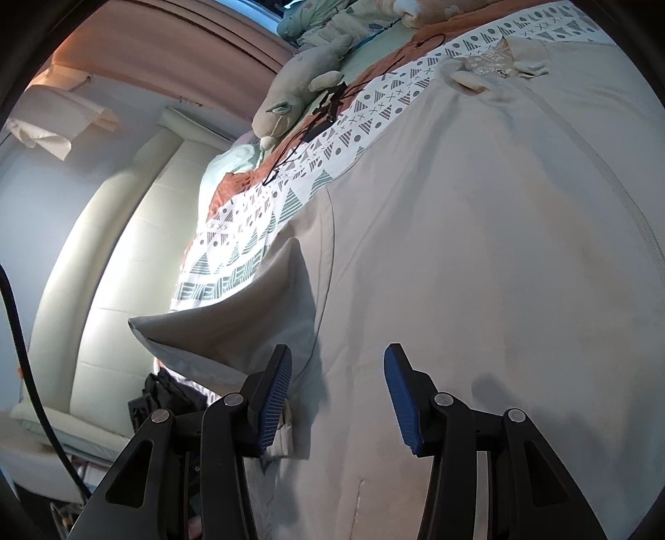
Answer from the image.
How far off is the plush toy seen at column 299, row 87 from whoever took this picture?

Somewhere near 74.6 cm.

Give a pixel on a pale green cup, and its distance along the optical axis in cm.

The camera can't see the pale green cup from here.

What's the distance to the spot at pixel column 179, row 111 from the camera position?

About 108.0 cm from the camera.

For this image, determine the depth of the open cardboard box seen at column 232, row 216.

No open cardboard box in view, so I can't say.

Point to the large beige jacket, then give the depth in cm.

column 478, row 249, 16.5 cm

